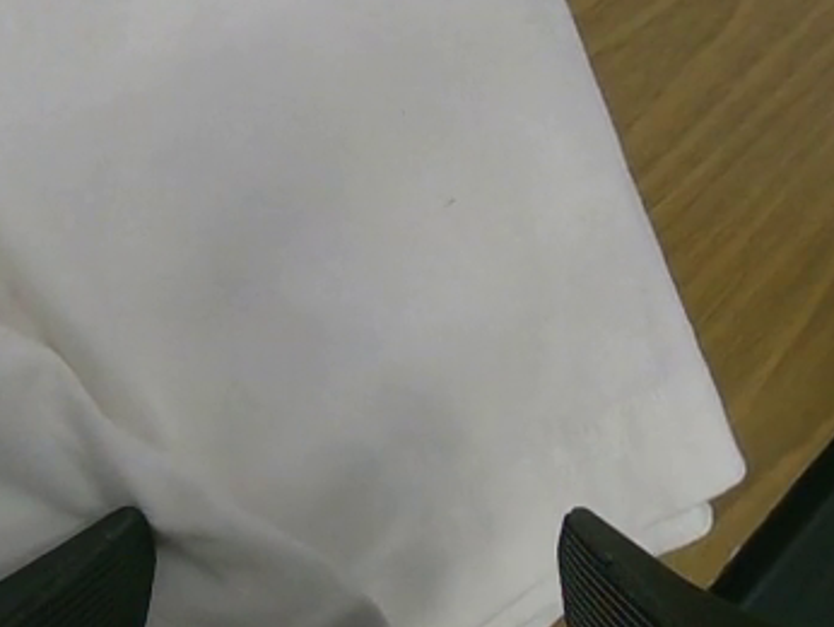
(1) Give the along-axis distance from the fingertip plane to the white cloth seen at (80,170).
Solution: About 1.6 in along the axis.
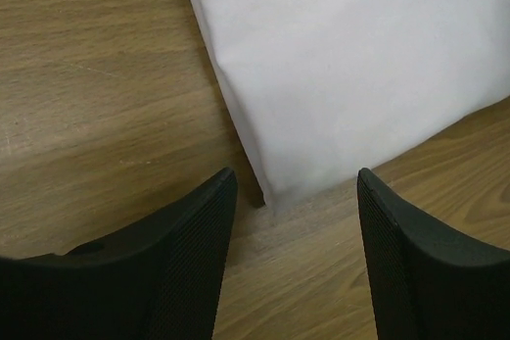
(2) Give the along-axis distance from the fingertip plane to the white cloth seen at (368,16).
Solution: About 3.5 in along the axis.
